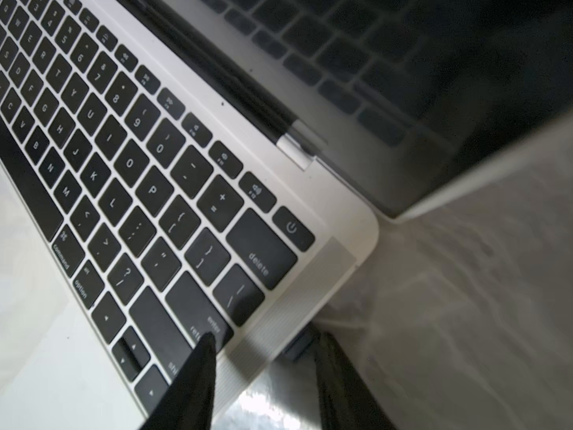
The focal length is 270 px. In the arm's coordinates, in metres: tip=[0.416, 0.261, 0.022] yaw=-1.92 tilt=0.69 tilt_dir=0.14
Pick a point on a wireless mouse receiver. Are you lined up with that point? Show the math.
Wireless mouse receiver: at (299, 344)
Spot straight below the gripper: (264, 348)
Offset right in the image ≈ 0.013 m
Offset up in the image ≈ 0.003 m
Image right, in the arm's axes = (cos(yaw), sin(yaw)) = (cos(-1.92), sin(-1.92)) = (-0.342, -0.940)
Image up, in the arm's axes = (-sin(yaw), cos(yaw)) = (0.940, -0.342)
Move = offset right * image right + offset up * image up = 0.013 * (-0.342, -0.940) + 0.003 * (0.940, -0.342) = (-0.002, -0.013) m
Goal = tip + move = (0.416, 0.261) + (-0.002, -0.013) = (0.414, 0.248) m
Length of the move = sqrt((-0.002)^2 + (-0.013)^2) = 0.013 m
Lined up (within 0.02 m)? 0.013 < 0.02, so yes
